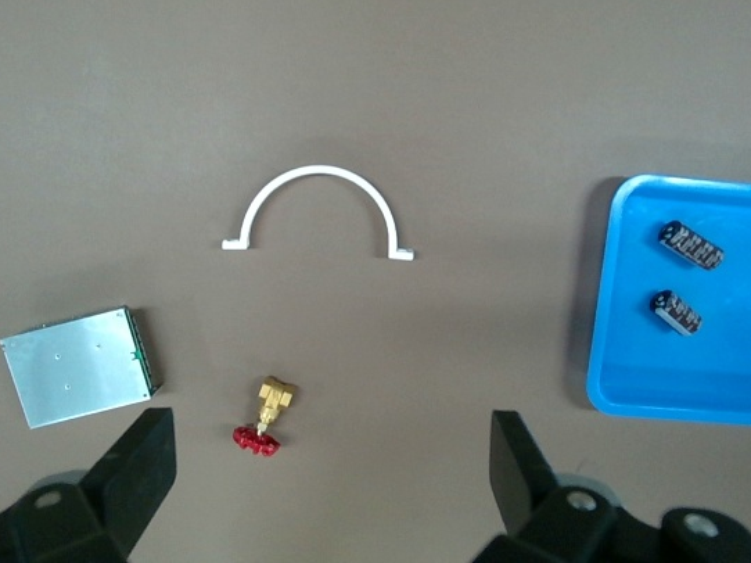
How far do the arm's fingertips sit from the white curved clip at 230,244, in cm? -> Roughly 41.1 cm.
